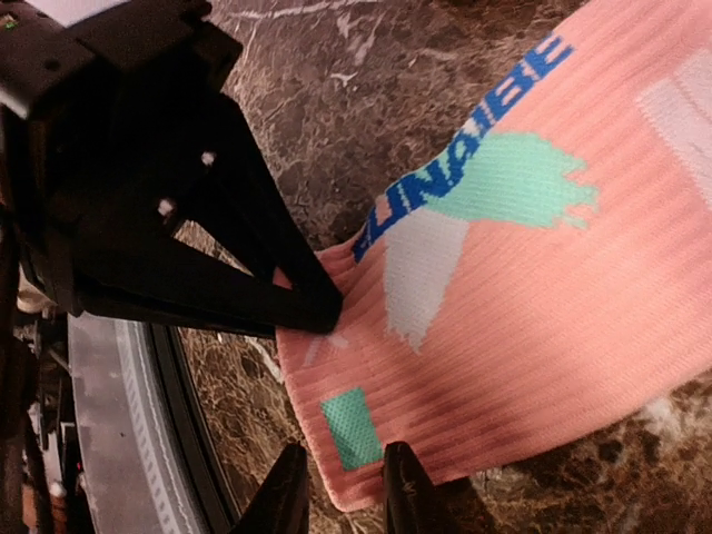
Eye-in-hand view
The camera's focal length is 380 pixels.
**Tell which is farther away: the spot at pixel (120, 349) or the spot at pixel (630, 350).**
the spot at pixel (120, 349)

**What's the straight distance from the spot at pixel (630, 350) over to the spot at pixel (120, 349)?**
37.7 cm

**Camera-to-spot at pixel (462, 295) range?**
9.2 cm

